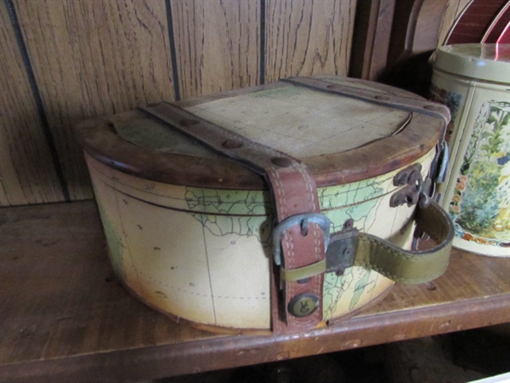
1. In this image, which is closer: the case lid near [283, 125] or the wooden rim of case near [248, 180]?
The wooden rim of case.
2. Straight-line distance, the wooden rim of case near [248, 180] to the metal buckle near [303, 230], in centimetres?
About 5.0 cm.
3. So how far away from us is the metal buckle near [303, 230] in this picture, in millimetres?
About 334 mm.
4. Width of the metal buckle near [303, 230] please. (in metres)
About 0.040 m.
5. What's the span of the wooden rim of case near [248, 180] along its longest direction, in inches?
About 9.7 in.
